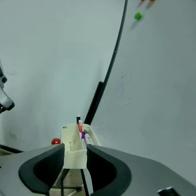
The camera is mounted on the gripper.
Seen from the camera, pixel <70, 98> lies at a depth of 64.6cm.
Pixel <45, 106> has a depth from the camera of 56.3cm.
Taking depth into account, pixel <40, 67> and pixel <75, 89> are 36.1cm apart.
From the viewpoint of this photo, pixel <40, 67> is 48.5cm away.
The distance between the lens and pixel <75, 89> is 64.9cm.
The z-distance from the camera to pixel <91, 77> is 68.6cm.
Seen from the camera, pixel <85, 109> lies at a depth of 73.0cm.
The depth of pixel <70, 42> is 54.6cm.
